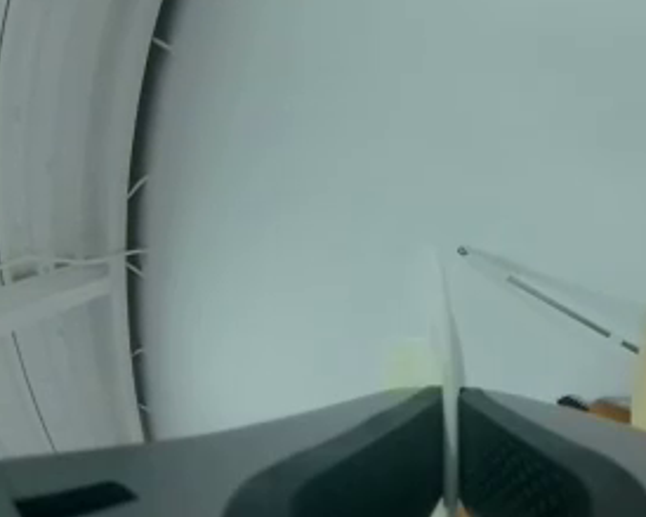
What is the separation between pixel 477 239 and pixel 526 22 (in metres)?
0.639

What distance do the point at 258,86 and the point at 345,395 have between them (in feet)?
4.018

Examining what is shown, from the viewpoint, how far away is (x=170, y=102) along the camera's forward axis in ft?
5.283

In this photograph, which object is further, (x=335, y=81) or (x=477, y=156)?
(x=335, y=81)

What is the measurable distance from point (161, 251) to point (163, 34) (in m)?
1.032

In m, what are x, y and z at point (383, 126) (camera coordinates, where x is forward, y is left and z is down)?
(1.043, -0.166, -0.402)

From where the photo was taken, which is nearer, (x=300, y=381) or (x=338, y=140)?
(x=338, y=140)

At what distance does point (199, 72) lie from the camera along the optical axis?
1463 mm

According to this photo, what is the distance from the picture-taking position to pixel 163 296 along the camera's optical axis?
201.0 centimetres

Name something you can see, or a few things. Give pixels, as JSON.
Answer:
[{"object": "plate", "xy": [449, 367]}]

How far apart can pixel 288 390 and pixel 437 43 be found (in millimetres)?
1486

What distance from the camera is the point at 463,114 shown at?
0.889m

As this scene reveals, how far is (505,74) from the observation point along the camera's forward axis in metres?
0.789

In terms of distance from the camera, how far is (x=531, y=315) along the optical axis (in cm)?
92.3

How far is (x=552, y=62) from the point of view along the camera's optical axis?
0.705 m

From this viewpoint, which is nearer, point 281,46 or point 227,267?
point 281,46

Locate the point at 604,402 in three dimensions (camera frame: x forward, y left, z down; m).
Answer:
(0.844, -0.829, 0.490)

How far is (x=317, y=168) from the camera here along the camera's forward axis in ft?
4.005
